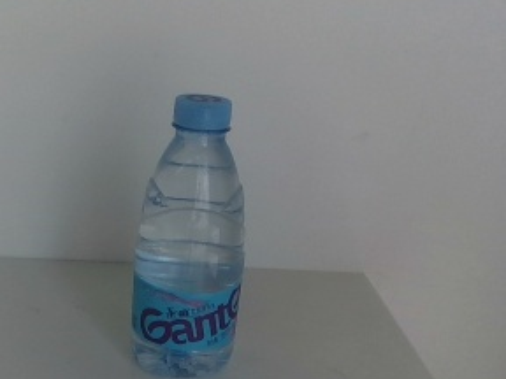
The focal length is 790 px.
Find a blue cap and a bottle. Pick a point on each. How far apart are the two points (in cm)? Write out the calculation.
Blue cap: at (201, 109), depth: about 45.9 cm
Bottle: at (188, 258), depth: about 47.3 cm
Gap in the image plane: about 8.5 cm
Depth gap = 47.3 - 45.9 = 1.4 cm
Distance = sqrt(gap in the image plane^2 + depth gap^2) = sqrt(8.5^2 + 1.4^2) = 8.6 cm
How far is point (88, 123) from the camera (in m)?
0.61
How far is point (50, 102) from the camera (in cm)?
60.3
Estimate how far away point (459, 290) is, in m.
0.70
